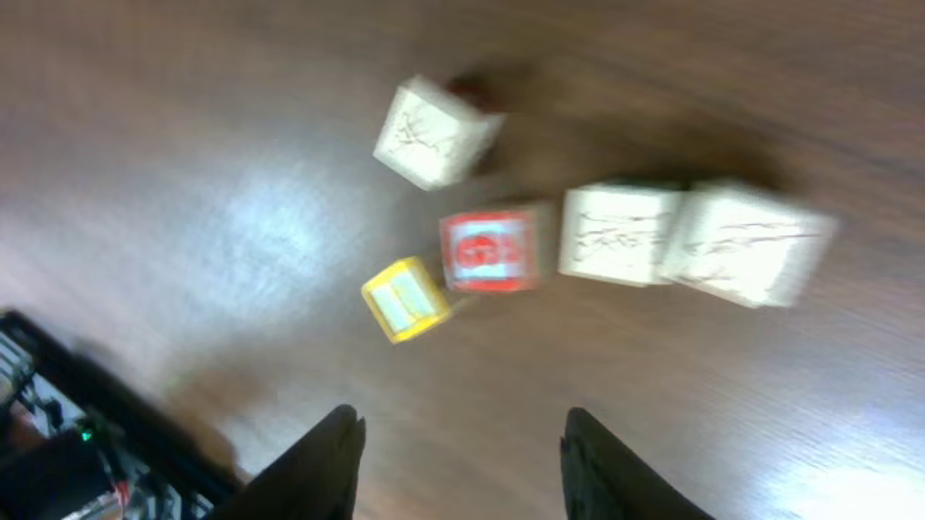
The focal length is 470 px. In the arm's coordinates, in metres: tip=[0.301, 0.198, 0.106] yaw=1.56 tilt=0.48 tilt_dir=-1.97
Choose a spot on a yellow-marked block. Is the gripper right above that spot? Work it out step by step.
Yellow-marked block: pixel (415, 315)
Going straight down, the gripper lands at: (580, 280)
Error right in the image ≈ -0.068 m
Error up in the image ≈ -0.020 m
Image right, in the arm's axes = (cos(yaw), sin(yaw)) = (cos(1.56), sin(1.56)) = (0.011, 1.000)
Image up, in the arm's axes = (-sin(yaw), cos(yaw)) = (-1.000, 0.011)
Move = error right × image right + error up × image up = -0.068 × (0.011, 1.000) + (-0.020) × (-1.000, 0.011) = (0.019, -0.068) m
New position = tip + move = (0.301, 0.198) + (0.019, -0.068) = (0.320, 0.130) m
Distance to move = √(0.019² + (-0.068)²) = 0.071 m
Lined up (within 0.02 m)? 0.071 ≥ 0.02, so no
